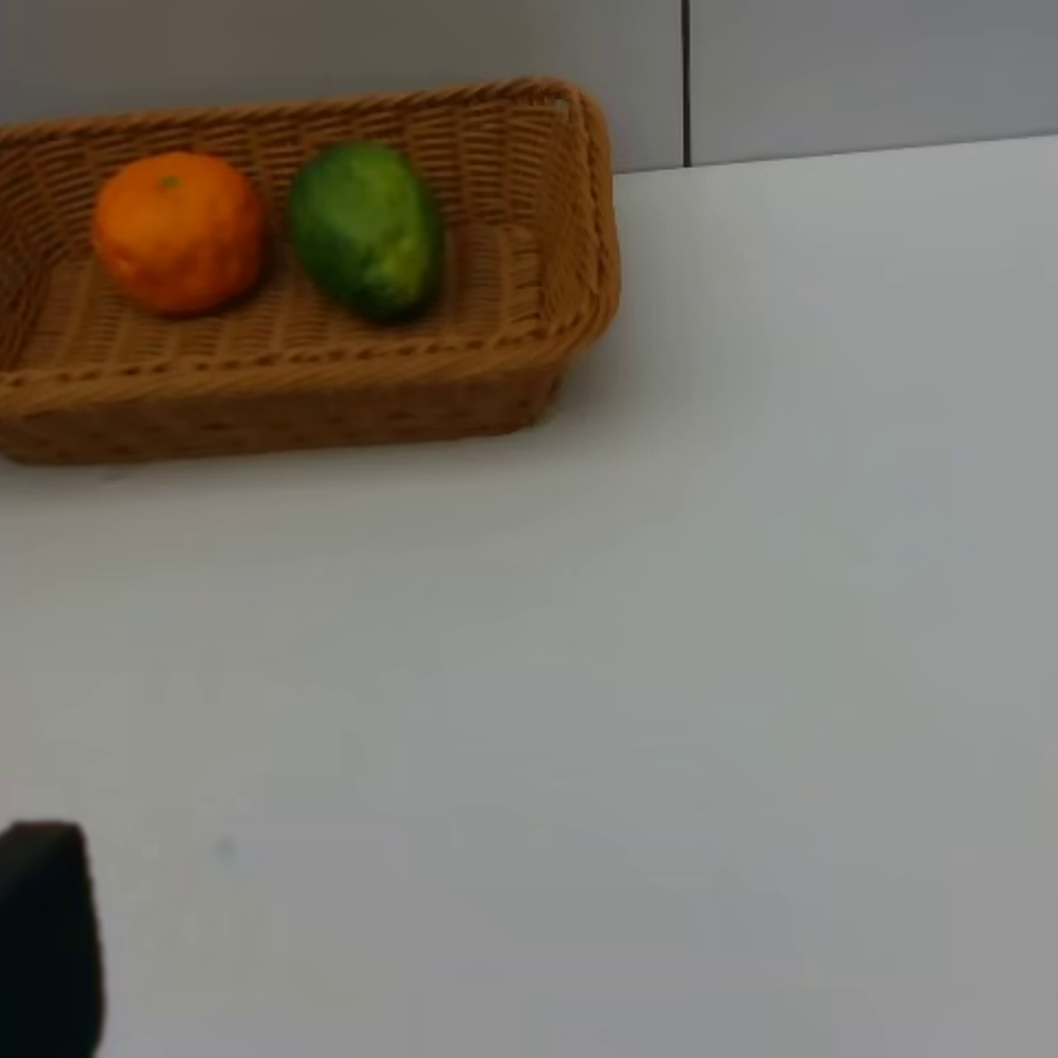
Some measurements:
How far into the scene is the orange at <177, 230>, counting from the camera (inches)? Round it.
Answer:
22 in
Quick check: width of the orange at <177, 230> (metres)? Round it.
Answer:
0.07 m
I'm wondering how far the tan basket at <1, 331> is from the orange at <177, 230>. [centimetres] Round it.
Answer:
9 cm
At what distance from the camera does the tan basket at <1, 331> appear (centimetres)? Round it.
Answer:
59 cm
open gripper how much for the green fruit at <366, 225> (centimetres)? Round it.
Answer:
7 cm
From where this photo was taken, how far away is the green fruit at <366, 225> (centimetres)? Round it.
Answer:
56 cm
